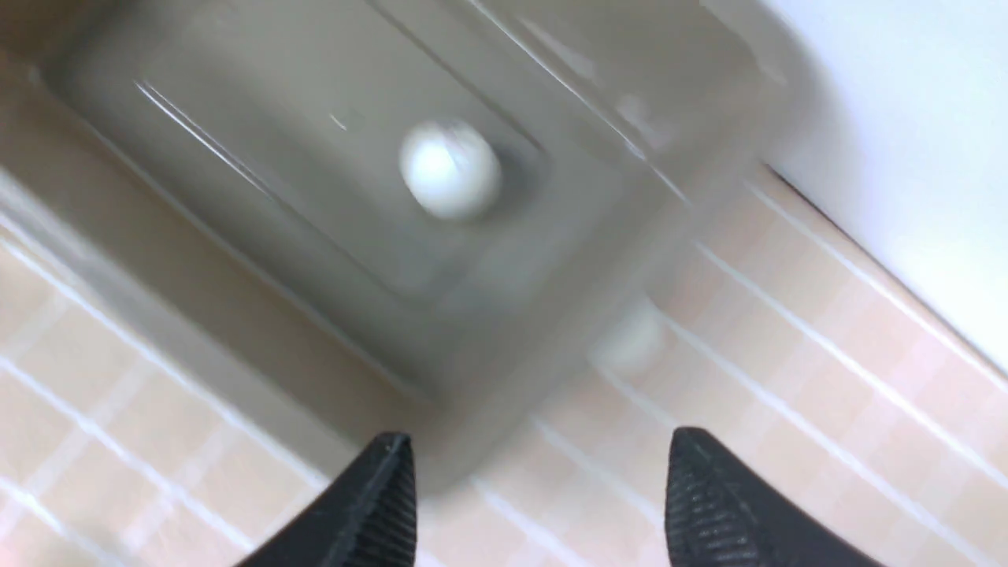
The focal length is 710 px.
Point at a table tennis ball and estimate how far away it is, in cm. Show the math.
Location: (450, 166)
Edge pixels: (401, 170), (500, 170)
Apparent size = 500 - 401 = 99 px
True size ≈ 4.4 cm
Depth = focal length × true size / apparent size = 710 × 4.4 / 99 = 31.6 cm
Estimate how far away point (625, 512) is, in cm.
32.8
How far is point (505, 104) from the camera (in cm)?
33.9
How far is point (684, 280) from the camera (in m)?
0.34
